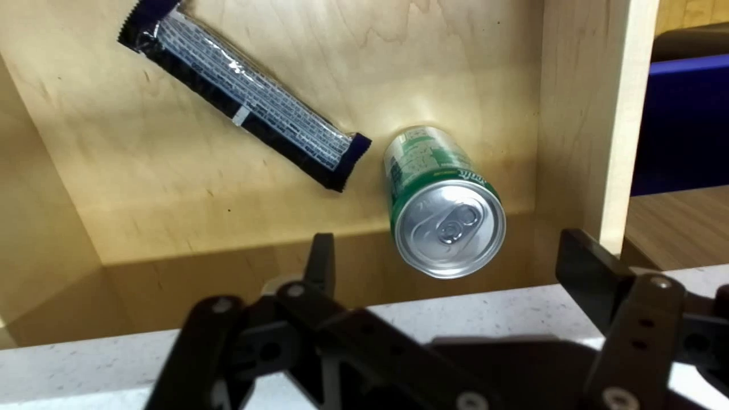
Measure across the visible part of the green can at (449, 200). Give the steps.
True span ≈ 5.2 cm
Endpoints: (390, 207), (498, 196)
Apparent span = sqrt((498 - 390)^2 + (207 - 196)^2) = 109 px
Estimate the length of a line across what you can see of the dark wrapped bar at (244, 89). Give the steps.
True span ≈ 3.5 cm
Endpoints: (226, 115), (259, 69)
Apparent span = sqrt((259 - 226)^2 + (115 - 69)^2) = 57 px
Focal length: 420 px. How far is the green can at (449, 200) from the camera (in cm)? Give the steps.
Distance from the camera = focal length * true span / apparent span = 420 * 5.2 / 109 = 20.0 cm
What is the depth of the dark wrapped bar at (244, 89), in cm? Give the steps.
Distance from the camera = focal length * true span / apparent span = 420 * 3.5 / 57 = 25.8 cm
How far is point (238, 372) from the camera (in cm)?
11.1
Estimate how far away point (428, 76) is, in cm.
27.2
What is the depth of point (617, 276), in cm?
12.6
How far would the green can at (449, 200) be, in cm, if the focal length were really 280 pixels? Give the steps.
Distance from the camera = focal length * true span / apparent span = 280 * 5.2 / 109 = 13.4 cm
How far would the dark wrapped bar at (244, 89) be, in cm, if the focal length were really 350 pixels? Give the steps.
Distance from the camera = focal length * true span / apparent span = 350 * 3.5 / 57 = 21.5 cm
